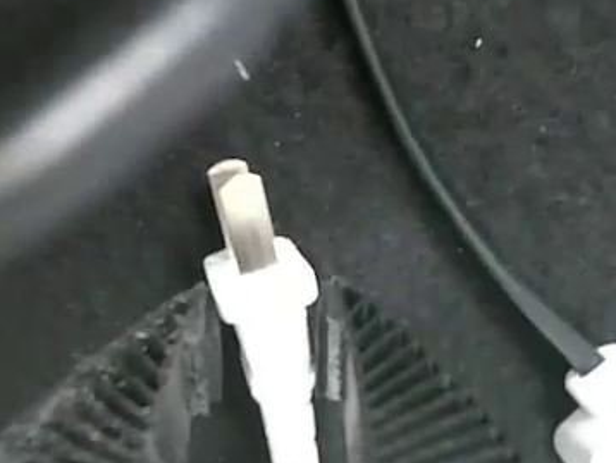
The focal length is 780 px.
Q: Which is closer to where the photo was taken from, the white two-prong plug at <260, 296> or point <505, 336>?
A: the white two-prong plug at <260, 296>
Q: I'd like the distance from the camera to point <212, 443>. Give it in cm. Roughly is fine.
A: approximately 13 centimetres
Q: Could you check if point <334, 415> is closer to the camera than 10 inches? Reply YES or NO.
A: YES
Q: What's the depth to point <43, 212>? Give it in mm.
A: approximately 124 millimetres
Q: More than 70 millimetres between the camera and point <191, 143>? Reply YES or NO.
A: YES
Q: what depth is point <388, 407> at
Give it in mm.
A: approximately 99 millimetres
